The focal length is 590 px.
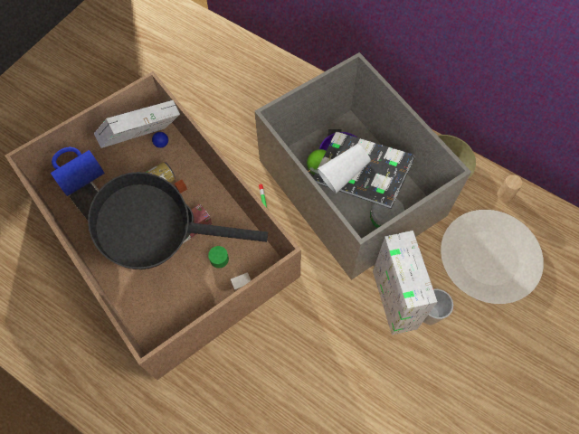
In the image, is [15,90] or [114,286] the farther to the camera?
[15,90]

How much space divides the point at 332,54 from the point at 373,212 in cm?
94.5

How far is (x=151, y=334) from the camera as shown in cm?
135.0

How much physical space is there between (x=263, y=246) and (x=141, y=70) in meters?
0.650

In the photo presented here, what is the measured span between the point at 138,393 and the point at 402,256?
2.118 feet

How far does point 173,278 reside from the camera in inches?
55.45

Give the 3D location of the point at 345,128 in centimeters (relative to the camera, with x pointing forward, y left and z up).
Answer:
(158.5, -14.9, 23.6)

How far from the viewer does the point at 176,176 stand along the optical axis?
1526 mm

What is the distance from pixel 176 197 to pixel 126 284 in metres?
0.274

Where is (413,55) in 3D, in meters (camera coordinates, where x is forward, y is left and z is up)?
(1.929, -0.406, 0.527)

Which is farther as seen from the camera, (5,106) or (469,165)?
(5,106)

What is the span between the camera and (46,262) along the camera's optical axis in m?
1.431

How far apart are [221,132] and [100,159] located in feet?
1.058

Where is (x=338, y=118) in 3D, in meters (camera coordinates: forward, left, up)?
(1.599, -0.133, 0.265)

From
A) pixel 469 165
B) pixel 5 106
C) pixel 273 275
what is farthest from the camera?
pixel 5 106

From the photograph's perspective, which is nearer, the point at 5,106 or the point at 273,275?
the point at 273,275

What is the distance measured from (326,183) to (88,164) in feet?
1.813

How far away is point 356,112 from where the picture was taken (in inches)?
62.49

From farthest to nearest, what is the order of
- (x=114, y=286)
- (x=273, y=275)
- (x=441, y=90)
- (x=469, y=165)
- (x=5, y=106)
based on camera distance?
(x=441, y=90), (x=5, y=106), (x=469, y=165), (x=114, y=286), (x=273, y=275)

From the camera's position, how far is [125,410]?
1.282m

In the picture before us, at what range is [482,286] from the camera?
1.390m

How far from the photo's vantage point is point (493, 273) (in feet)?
4.614

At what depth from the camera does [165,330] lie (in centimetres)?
135.4
